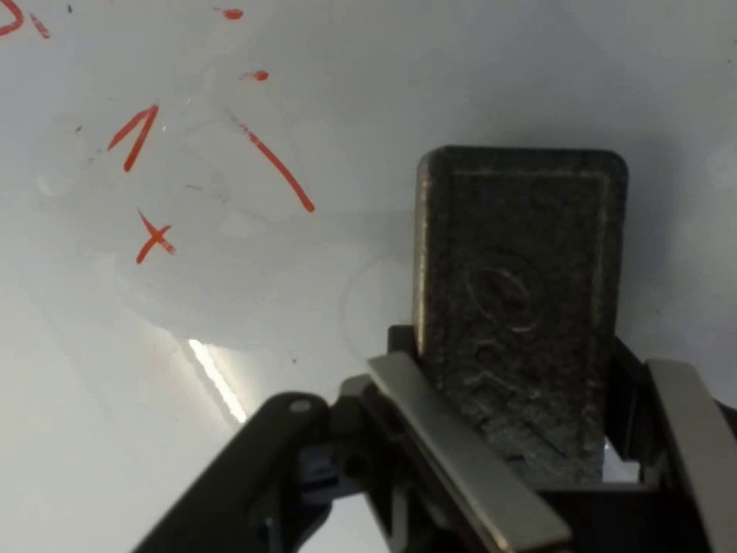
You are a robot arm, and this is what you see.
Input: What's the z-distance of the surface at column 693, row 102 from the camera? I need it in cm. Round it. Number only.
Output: 16
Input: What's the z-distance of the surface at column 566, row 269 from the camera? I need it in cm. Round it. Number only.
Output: 14
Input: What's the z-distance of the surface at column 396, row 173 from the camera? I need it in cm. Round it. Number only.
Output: 18
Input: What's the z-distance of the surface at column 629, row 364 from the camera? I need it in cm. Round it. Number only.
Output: 14
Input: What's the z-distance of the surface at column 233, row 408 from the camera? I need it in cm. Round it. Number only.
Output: 20
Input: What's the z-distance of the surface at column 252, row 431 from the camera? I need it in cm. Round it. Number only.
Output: 10
